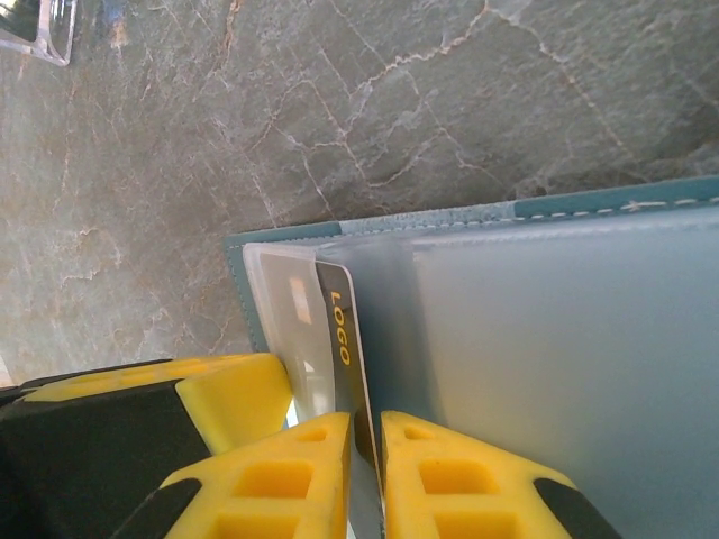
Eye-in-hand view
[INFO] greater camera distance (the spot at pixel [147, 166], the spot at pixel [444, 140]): the spot at pixel [147, 166]
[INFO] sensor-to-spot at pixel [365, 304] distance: 4 in
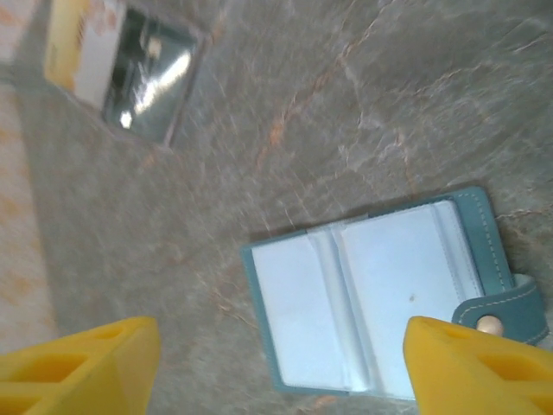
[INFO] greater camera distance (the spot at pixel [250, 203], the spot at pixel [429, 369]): the spot at pixel [250, 203]
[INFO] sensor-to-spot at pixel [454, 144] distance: 6 in
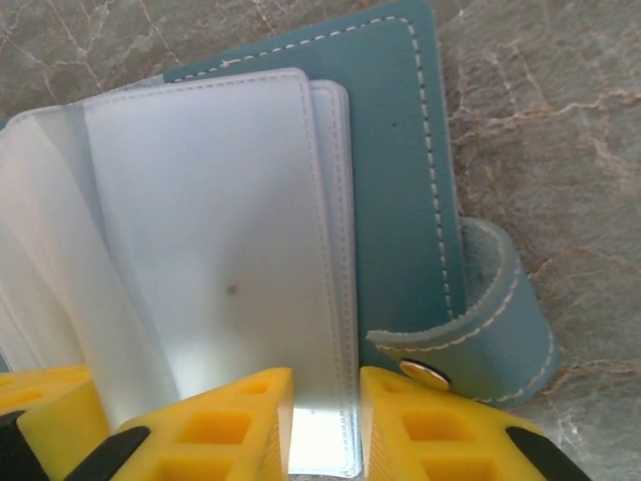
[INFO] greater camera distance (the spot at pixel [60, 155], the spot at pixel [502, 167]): the spot at pixel [60, 155]
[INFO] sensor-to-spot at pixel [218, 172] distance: 4 in
